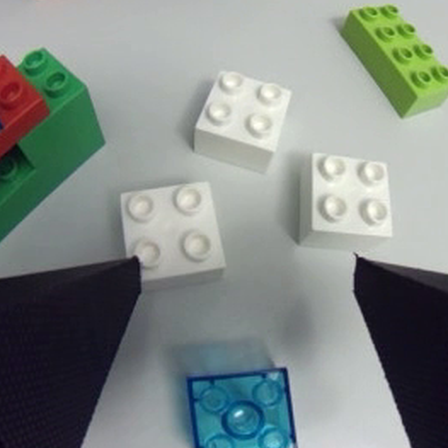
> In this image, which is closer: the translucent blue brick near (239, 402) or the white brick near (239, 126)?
Should be the translucent blue brick.
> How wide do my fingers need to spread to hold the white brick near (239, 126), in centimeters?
Roughly 3.0 cm.
